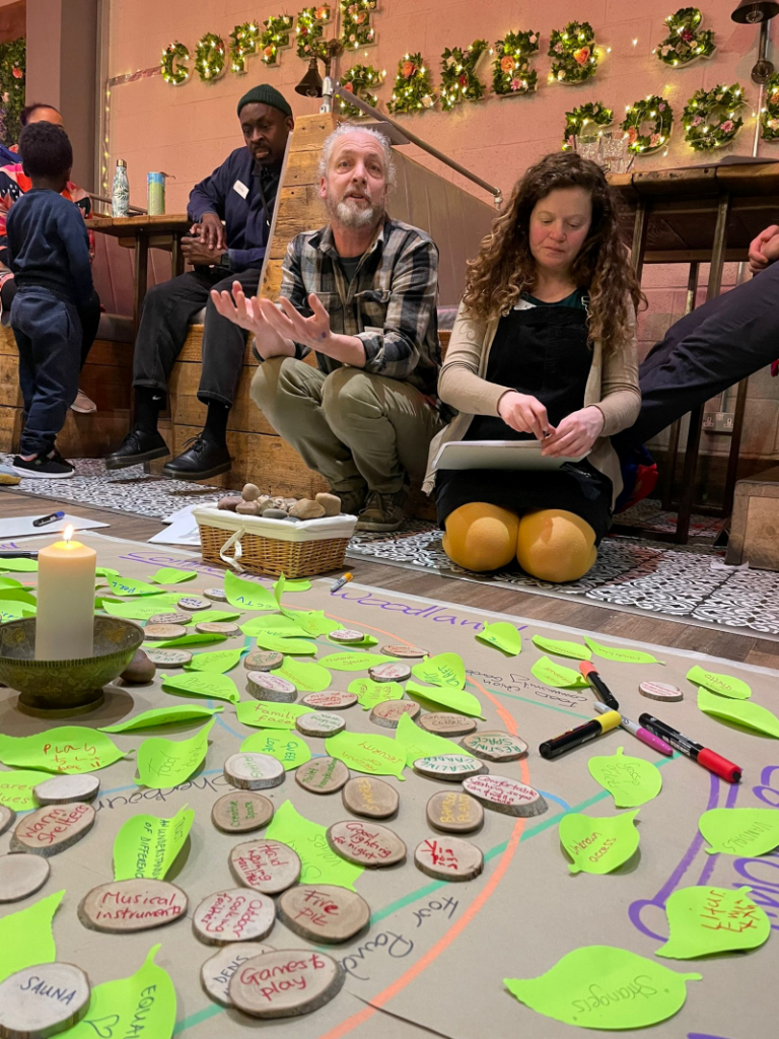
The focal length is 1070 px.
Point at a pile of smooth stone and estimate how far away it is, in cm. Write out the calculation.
Pixel: (280, 505)
Endpoints: (219, 502), (340, 508)
Size in pixels = √((340 - 219)² + (508 - 502)²) = 121 px
True size ≈ 20.5 cm
Depth = focal length × true size / size in pixels = 1070 × 20.5 / 121 = 181.3 cm
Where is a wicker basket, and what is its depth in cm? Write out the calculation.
Pixel: (275, 544)
Endpoints: (201, 537), (344, 548)
Size in pixels = √((344 - 201)² + (548 - 537)²) = 143 px
True size ≈ 23.9 cm
Depth = focal length × true size / size in pixels = 1070 × 23.9 / 143 = 178.8 cm
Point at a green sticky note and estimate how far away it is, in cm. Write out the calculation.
Pixel: (604, 989)
Endpoints: (506, 987), (699, 979)
Size in pixels = √((699 - 506)² + (987 - 979)²) = 193 px
True size ≈ 13.4 cm
Depth = focal length × true size / size in pixels = 1070 × 13.4 / 193 = 74.3 cm
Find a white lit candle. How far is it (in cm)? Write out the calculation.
Pixel: (66, 601)
Endpoints: (62, 659), (69, 525)
Size in pixels = √((69 - 62)² + (659 - 525)²) = 134 px
True size ≈ 12.5 cm
Depth = focal length × true size / size in pixels = 1070 × 12.5 / 134 = 99.8 cm
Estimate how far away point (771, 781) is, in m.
1.04
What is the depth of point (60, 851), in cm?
84.3
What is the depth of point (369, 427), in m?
2.22
